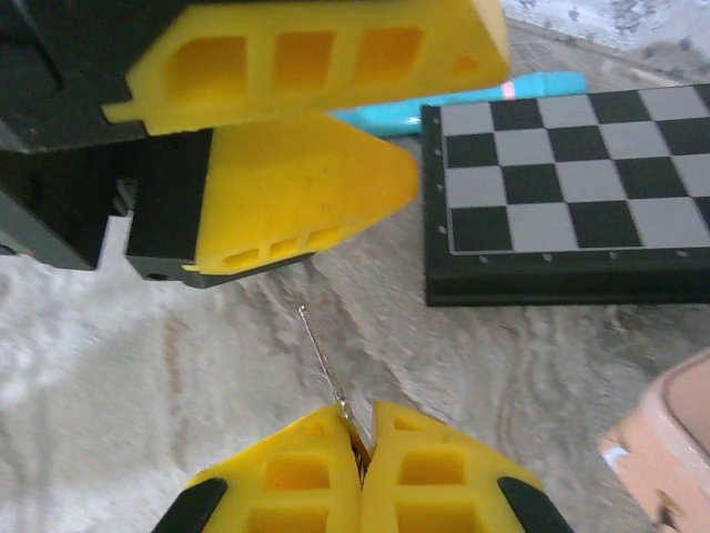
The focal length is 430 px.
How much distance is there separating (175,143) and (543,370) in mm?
257

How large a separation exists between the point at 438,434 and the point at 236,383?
25.3cm

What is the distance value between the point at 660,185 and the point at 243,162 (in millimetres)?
305

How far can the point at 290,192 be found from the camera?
0.107m

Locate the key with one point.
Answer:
(341, 401)

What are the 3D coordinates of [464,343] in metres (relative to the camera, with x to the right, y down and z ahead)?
(0.074, 0.052, 0.296)

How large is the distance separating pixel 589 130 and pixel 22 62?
0.373m

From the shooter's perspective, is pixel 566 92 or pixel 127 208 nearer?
pixel 127 208

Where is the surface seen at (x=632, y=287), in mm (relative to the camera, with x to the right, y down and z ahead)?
(180, 13, 279)

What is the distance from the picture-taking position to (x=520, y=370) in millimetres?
280

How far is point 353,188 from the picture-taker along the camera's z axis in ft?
0.361

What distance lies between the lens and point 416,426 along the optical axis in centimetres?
8.1

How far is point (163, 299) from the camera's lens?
1.163ft

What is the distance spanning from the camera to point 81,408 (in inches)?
12.21

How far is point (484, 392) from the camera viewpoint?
0.276 meters

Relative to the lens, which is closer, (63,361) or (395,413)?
(395,413)

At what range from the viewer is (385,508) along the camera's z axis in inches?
2.23

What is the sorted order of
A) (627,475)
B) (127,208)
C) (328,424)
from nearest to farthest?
(328,424)
(127,208)
(627,475)
